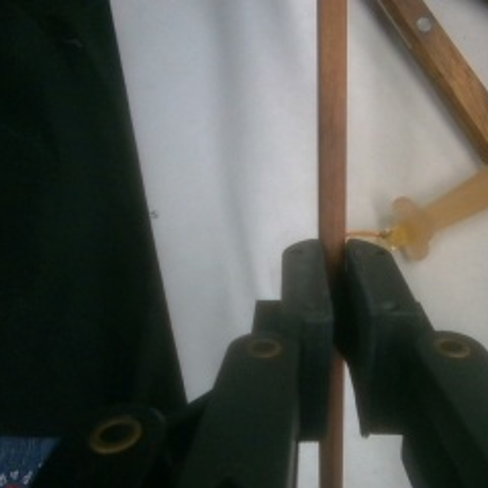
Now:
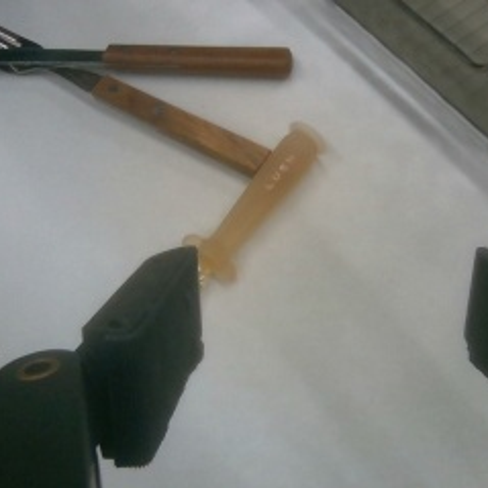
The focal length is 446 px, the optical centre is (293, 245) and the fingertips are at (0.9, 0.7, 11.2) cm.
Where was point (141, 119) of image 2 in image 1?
[399, 26]
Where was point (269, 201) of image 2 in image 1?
out of view
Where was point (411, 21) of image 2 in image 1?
out of view
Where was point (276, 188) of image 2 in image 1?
out of view
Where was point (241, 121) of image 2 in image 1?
out of view
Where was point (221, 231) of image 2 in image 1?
[434, 207]
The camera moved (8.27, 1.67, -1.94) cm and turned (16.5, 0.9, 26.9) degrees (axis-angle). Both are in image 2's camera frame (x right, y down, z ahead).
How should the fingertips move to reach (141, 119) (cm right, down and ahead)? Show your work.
Same point in image 1: (399, 26)
Lens distortion: small
Without the rotation = (399, 26) rotated by (-16.5, -0.9, -26.9) degrees = (310, 146)
Parallax in x = 310 − 141 = 169 px
Pixels from centre = 310 − 293 = 17 px
Depth = (focal length × move right − pixels from centre × move ahead) ÷ parallax = (446 × 8.27 − 17 × (-1.94)) ÷ 169 = (3688.42 − (-32.98)) ÷ 169 = 3721.4 ÷ 169 = 22.0 cm
Right of the camera = (x − centre x) × depth ÷ focal length = (141 − 293) × 22.0 ÷ 446 = -7.5 cm
Down from the camera = (y − centre y) × depth ÷ focal length = (119 − 245) × 22.0 ÷ 446 = -6.2 cm
From the fingertips = (right, down, depth) − fingertips = (-7.5, -6.2, 22.0) − (0.9, 0.7, 11.2) = (-8.4, -6.9, 10.8) cm
Would the fingertips close on that exact spot? no
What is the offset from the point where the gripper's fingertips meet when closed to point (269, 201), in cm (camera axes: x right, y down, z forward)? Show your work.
Same point in image 1: out of view, so can't triangulate
Depth by eye ≈ 19.7 cm
Right of the camera = (x − centre x) × depth ÷ focal length = (269 − 293) × 19.7 ÷ 446 = -1.1 cm
Down from the camera = (y − centre y) × depth ÷ focal length = (201 − 245) × 19.7 ÷ 446 = -1.9 cm
From the fingertips = (right, down, depth) − fingertips = (-1.1, -1.9, 19.7) − (0.9, 0.7, 11.2) = (-2.0, -2.6, 8.5) cm
Would the fingertips close on that exact spot? no
